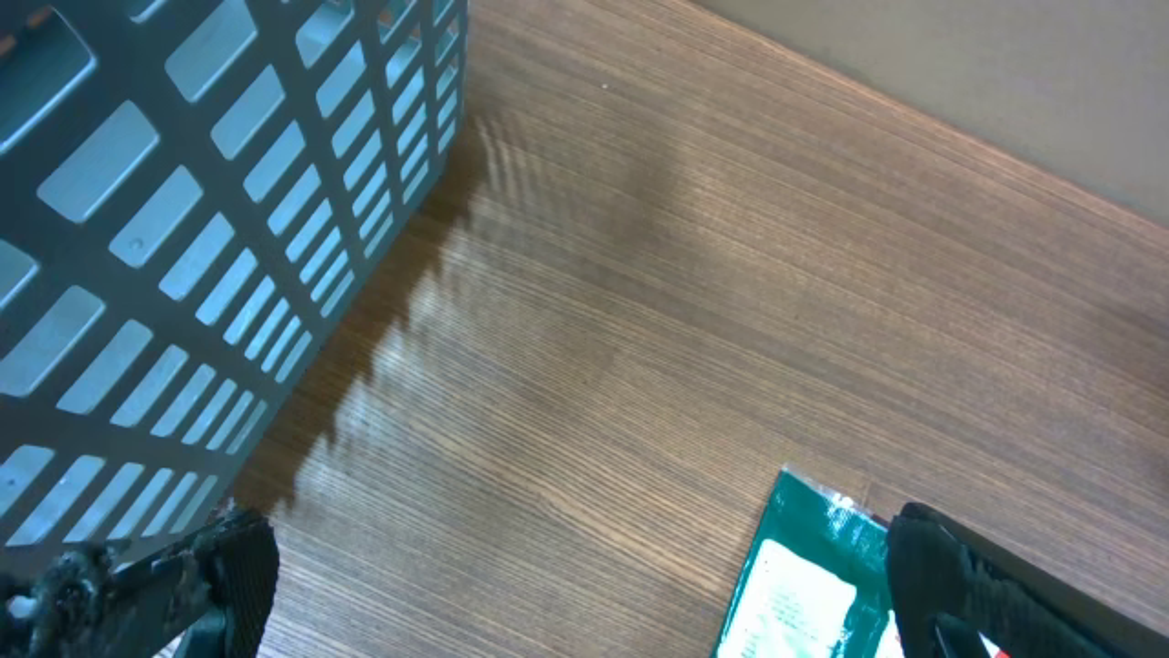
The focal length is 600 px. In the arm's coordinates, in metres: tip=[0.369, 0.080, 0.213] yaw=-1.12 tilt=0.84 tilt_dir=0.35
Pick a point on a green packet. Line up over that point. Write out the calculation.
Green packet: at (810, 605)
Where the gripper would land: (534, 555)
Offset right in the image ~ 0.141 m
Offset up in the image ~ -0.023 m
Image right, in the arm's axes = (cos(yaw), sin(yaw)) = (cos(-1.12), sin(-1.12)) = (0.436, -0.900)
Image up, in the arm's axes = (-sin(yaw), cos(yaw)) = (0.900, 0.436)
Move = offset right * image right + offset up * image up = 0.141 * (0.436, -0.900) + (-0.023) * (0.900, 0.436) = (0.041, -0.137) m
New position = tip + move = (0.369, 0.080) + (0.041, -0.137) = (0.410, -0.057) m
Distance to move = sqrt(0.041**2 + (-0.137)**2) = 0.143 m
Lined up before moving (within 0.02 m)? 0.143 >= 0.02, so no
